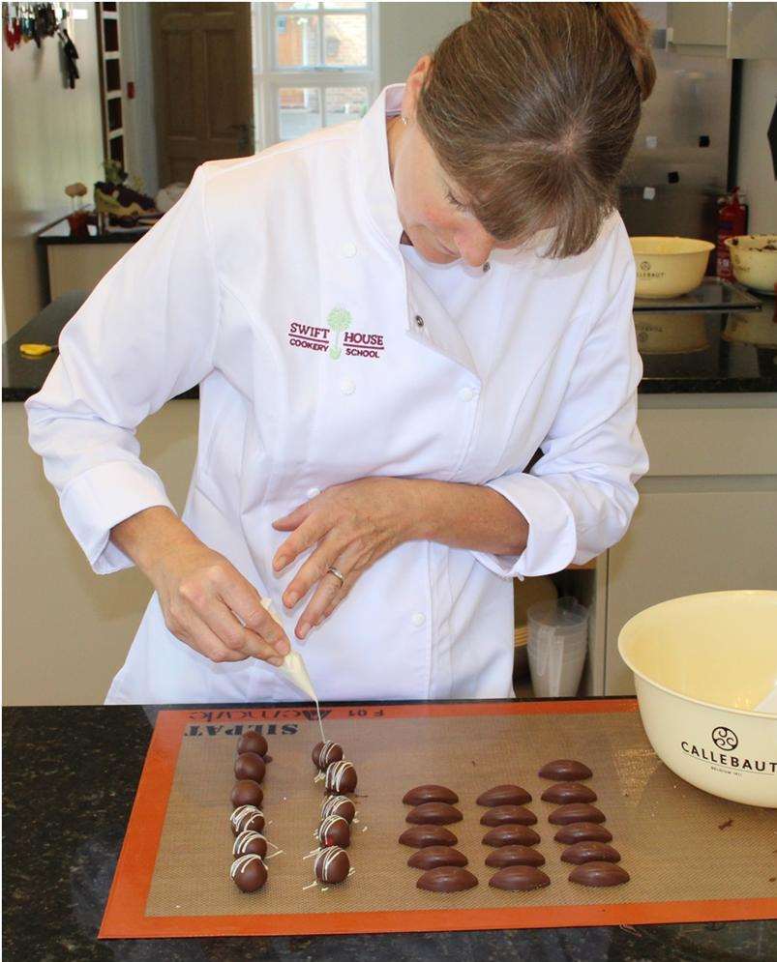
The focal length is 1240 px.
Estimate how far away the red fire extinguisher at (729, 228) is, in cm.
348.0
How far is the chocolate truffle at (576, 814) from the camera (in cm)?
102.2
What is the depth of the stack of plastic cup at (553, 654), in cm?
231.8
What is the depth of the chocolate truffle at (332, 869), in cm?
93.9
